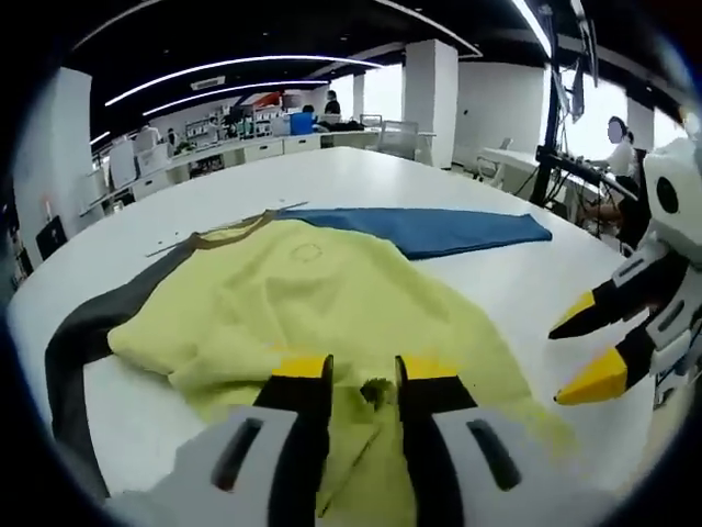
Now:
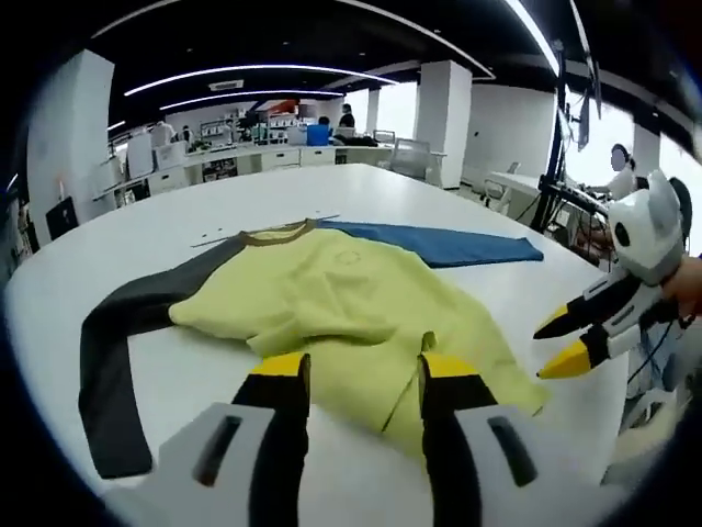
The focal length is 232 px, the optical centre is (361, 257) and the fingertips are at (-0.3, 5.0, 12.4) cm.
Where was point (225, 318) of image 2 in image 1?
[148, 348]
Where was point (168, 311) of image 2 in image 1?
[107, 337]
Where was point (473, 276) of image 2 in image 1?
[466, 266]
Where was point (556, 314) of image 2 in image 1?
[579, 306]
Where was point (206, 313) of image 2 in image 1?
[133, 341]
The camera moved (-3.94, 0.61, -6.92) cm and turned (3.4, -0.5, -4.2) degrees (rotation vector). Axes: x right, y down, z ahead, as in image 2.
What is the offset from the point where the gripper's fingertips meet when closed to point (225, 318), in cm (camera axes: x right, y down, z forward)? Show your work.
Match in image 1: (148, 348)
Lens distortion: too large to triangulate
Estimated depth ≈ 18.5 cm
Right of the camera ≈ -12.7 cm
Down from the camera ≈ 5.7 cm
From the fingertips = (right, down, depth) - fingertips = (-12.7, 5.7, 18.5) - (-0.3, 5.0, 12.4) = (-12.4, 0.7, 6.1) cm
Between the fingers? no
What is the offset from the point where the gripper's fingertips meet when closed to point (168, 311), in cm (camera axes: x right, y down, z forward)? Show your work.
Match in image 1: (107, 337)
Lens distortion: too large to triangulate
Estimated depth ≈ 17.8 cm
Right of the camera ≈ -20.6 cm
Down from the camera ≈ 5.7 cm
From the fingertips = (right, down, depth) - fingertips = (-20.6, 5.7, 17.8) - (-0.3, 5.0, 12.4) = (-20.3, 0.7, 5.4) cm
Between the fingers? no
